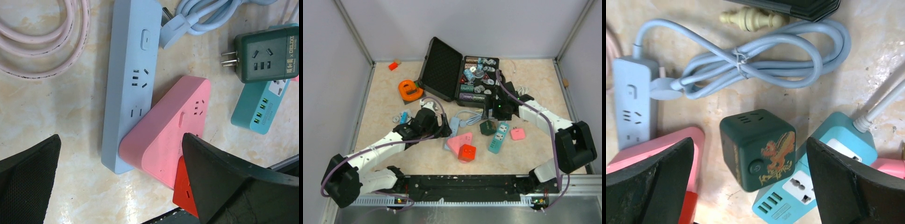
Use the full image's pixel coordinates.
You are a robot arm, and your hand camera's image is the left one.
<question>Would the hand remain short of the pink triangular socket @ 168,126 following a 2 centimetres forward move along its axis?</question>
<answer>Yes</answer>
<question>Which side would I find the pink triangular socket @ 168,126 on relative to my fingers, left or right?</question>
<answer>right</answer>
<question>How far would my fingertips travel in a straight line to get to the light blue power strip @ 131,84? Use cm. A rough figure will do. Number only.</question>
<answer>7</answer>
